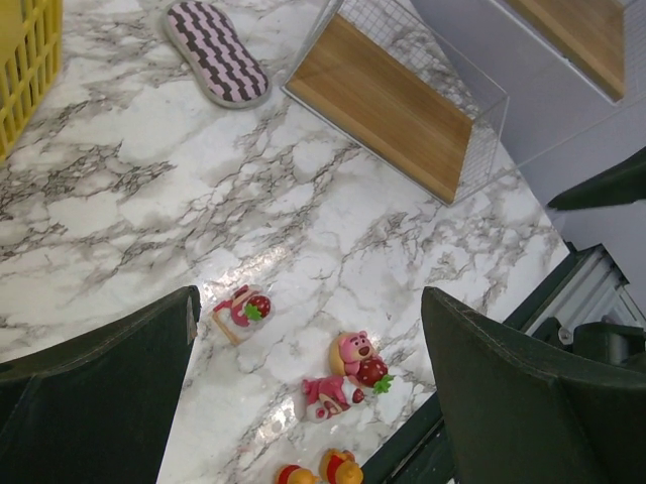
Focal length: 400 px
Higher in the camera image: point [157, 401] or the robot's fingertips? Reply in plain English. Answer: In the camera image, the robot's fingertips appear higher than point [157, 401].
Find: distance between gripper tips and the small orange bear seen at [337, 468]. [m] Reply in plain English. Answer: Close to 0.294 m.
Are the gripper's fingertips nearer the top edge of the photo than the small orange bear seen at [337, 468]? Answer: Yes.
